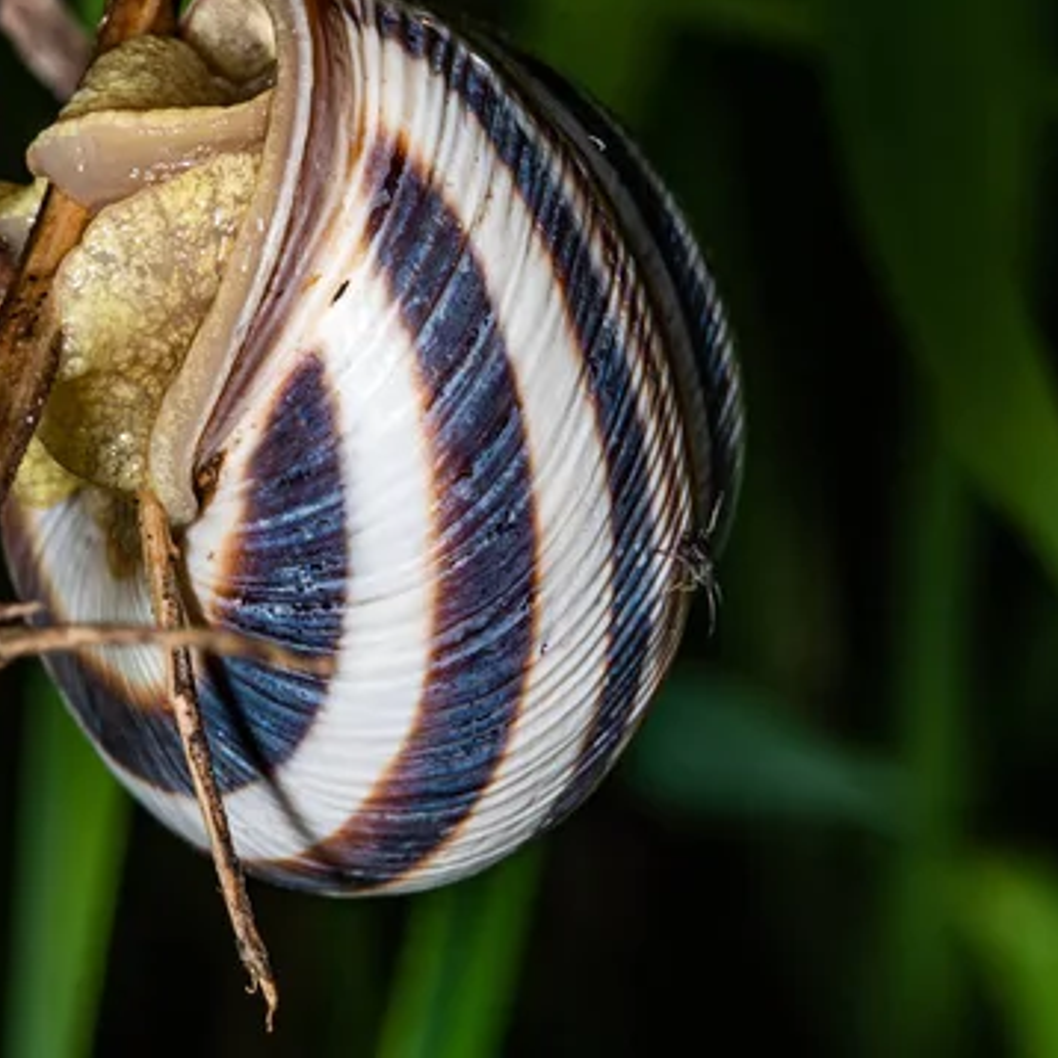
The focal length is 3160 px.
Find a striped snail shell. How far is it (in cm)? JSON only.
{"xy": [376, 427], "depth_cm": 6.9}
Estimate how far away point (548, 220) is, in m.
0.07
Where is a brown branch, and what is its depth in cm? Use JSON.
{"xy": [196, 740], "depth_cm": 7.0}
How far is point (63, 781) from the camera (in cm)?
8.9
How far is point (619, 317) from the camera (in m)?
0.07
